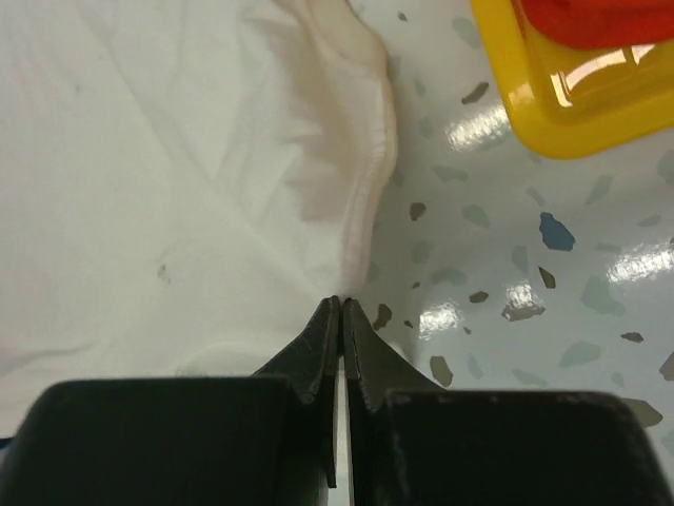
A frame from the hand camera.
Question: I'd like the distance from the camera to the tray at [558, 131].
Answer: The camera is separated from the tray at [558, 131] by 13.5 centimeters.

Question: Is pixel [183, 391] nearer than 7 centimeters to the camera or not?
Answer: yep

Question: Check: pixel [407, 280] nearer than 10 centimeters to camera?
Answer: nope

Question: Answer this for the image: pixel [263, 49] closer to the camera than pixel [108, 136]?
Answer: yep

